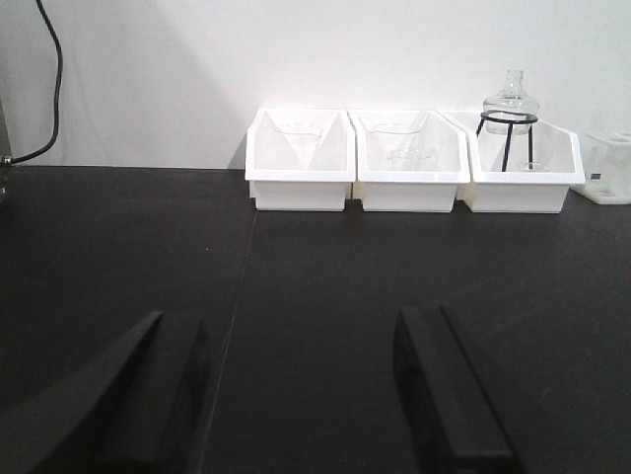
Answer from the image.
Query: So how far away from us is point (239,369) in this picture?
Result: Its depth is about 39.0 cm.
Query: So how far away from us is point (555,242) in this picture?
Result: Its depth is about 62.4 cm.
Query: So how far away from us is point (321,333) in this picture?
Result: Its depth is about 43.7 cm.
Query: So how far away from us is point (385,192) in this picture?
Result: Its depth is about 69.5 cm.
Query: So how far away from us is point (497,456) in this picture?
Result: Its depth is about 7.1 cm.
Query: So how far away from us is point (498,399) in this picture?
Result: Its depth is about 8.1 cm.
